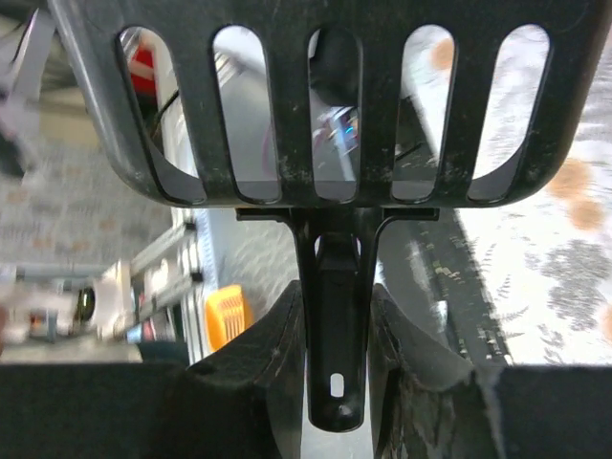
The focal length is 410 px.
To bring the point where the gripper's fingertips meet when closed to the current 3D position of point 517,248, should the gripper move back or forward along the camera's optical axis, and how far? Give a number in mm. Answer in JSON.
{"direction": "forward", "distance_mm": 259}

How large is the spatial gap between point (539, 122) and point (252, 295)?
25.19 inches

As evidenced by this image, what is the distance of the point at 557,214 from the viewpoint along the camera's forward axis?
384 mm

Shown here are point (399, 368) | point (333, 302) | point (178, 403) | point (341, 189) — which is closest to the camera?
point (178, 403)

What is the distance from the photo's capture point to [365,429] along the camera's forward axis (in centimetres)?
50.8

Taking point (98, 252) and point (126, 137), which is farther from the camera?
point (98, 252)

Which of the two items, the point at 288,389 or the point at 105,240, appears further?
the point at 105,240

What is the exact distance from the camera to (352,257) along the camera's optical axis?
11.5 centimetres

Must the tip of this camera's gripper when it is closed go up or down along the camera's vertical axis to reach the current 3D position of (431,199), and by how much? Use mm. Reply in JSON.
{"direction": "up", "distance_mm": 27}

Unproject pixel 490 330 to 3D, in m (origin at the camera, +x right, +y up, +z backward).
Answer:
(0.194, -0.106, -0.417)

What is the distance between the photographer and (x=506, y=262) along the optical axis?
1.358 ft

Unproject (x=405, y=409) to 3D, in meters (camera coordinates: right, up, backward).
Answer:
(0.016, -0.028, -0.063)

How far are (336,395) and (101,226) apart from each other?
2.467 meters

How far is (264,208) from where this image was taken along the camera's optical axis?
105 millimetres

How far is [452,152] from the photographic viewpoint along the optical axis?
8.6 centimetres

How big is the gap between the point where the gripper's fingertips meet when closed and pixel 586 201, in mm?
337

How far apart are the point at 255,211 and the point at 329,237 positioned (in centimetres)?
2.3

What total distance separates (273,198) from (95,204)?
2.545m

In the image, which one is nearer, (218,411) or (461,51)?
(218,411)

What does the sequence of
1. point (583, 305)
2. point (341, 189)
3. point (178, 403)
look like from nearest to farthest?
point (178, 403), point (341, 189), point (583, 305)

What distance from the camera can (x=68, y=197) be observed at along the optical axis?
2.303 meters

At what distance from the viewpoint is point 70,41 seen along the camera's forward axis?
0.254 feet

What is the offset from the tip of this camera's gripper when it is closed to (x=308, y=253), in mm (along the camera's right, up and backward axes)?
(-11, 13, 31)

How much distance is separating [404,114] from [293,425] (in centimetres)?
48.2

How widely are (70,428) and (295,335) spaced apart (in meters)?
0.068

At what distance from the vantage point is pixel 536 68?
41.4 centimetres

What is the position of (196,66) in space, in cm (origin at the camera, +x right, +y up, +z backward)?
(-2.0, 3.0, -7.8)
